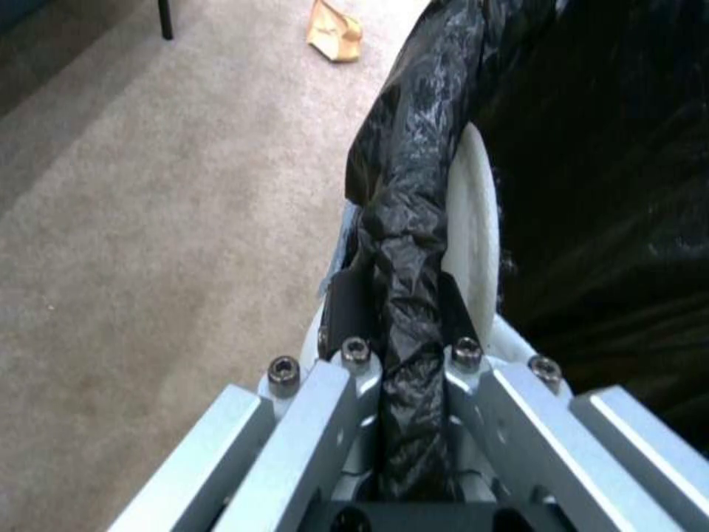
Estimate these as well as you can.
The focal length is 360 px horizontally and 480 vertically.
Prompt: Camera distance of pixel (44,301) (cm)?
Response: 50.4

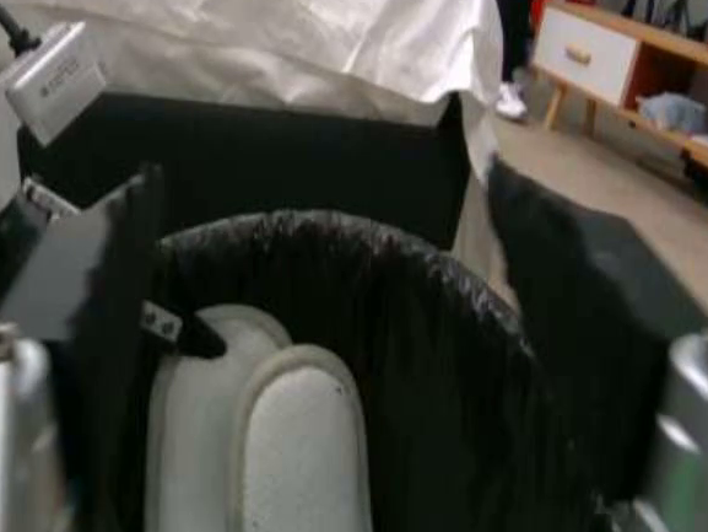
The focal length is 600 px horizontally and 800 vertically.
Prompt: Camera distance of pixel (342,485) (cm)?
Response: 32.5

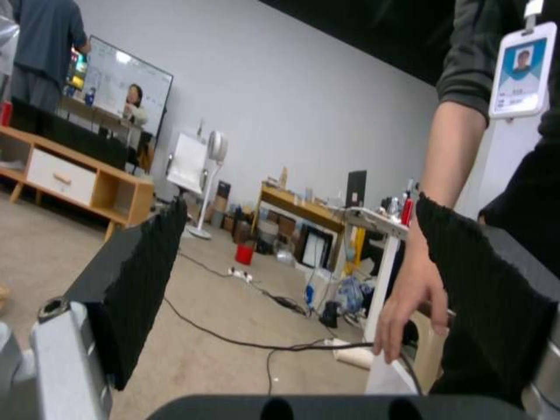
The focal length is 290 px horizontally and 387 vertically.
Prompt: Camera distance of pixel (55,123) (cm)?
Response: 223.2

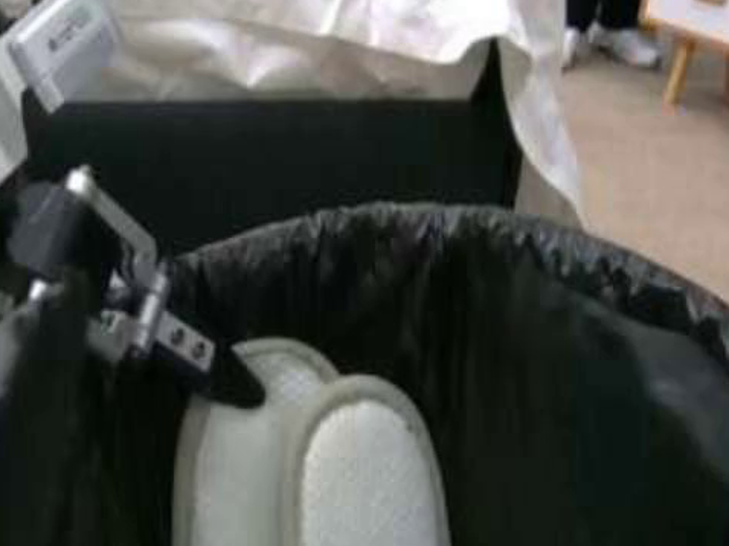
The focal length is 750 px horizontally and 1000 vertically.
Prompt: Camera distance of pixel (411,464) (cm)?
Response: 33.0

